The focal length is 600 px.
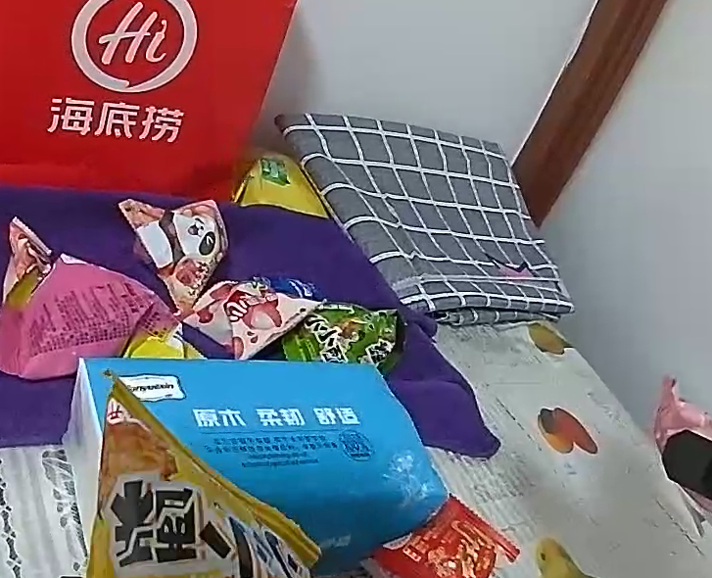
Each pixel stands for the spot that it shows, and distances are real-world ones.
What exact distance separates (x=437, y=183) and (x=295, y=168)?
17.6 centimetres

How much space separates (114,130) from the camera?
398mm

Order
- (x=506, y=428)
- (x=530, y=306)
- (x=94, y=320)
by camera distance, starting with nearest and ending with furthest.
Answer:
(x=94, y=320) → (x=506, y=428) → (x=530, y=306)

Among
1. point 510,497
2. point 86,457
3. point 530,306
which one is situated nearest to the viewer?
point 86,457

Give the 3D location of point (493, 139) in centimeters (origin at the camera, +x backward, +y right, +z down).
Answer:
(-77.2, 18.6, -20.1)

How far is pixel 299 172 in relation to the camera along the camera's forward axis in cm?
54.4

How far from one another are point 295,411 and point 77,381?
94mm

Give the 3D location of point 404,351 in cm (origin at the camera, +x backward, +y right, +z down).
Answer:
(-42.3, 3.4, 4.2)

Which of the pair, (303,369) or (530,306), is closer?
(303,369)

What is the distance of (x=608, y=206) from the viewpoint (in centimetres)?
76.2

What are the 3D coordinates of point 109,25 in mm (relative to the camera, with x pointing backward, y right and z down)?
(-349, -145, -182)

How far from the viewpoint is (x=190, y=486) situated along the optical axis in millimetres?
88

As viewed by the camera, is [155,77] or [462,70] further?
[462,70]

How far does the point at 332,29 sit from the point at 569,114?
0.36 m

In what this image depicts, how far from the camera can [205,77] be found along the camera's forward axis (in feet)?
1.35

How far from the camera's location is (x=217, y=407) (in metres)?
0.23

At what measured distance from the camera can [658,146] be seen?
70.0 cm

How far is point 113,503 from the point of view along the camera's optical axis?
0.08 m

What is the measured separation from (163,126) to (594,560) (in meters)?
0.43

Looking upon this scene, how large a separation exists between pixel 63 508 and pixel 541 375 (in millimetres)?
446

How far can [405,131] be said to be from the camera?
649 mm

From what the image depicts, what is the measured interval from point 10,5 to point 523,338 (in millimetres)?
528

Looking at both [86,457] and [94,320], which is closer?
[86,457]
